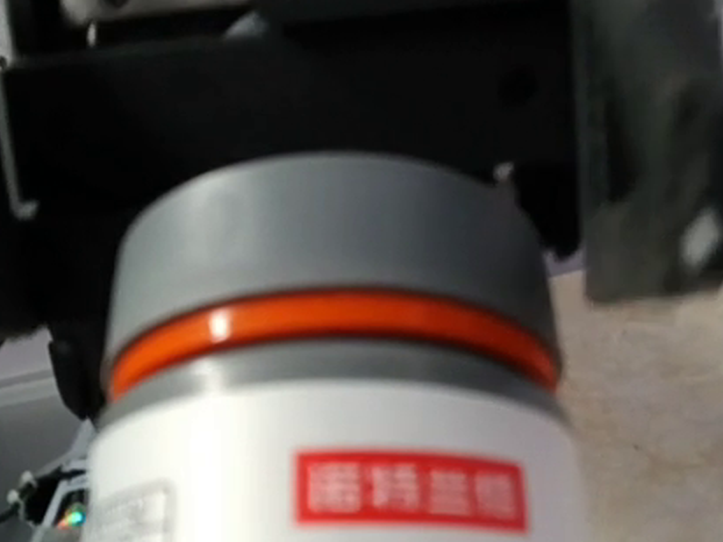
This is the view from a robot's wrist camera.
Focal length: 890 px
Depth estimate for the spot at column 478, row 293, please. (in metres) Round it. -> 0.08 m.
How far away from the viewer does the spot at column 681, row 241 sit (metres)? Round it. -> 0.07 m.
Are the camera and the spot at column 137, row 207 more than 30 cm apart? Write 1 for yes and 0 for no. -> 0
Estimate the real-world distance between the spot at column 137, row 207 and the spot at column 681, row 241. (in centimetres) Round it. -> 11 cm.
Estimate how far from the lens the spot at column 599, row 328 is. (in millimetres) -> 649 mm.
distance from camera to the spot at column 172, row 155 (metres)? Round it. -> 0.15 m.
